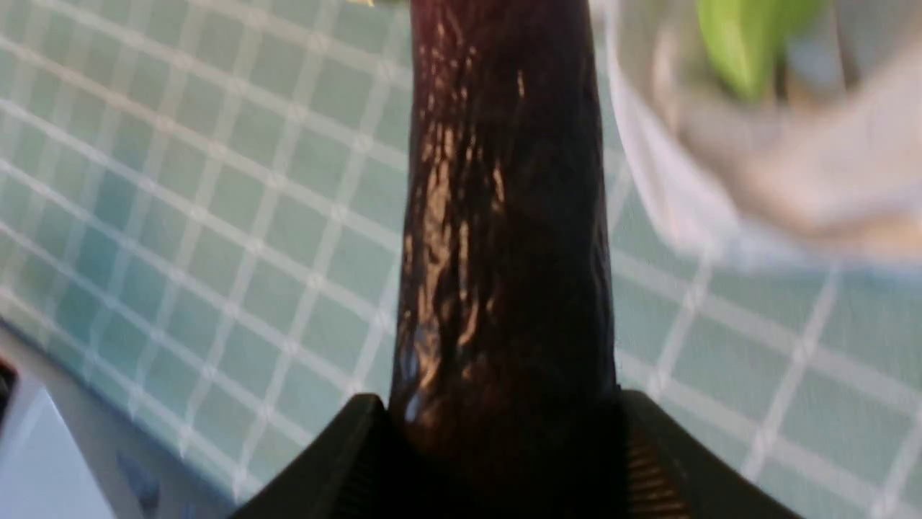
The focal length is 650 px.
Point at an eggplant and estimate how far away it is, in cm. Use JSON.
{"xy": [504, 408], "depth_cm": 8.7}
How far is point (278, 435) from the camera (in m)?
0.383
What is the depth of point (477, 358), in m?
0.089
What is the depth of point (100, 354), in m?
0.432
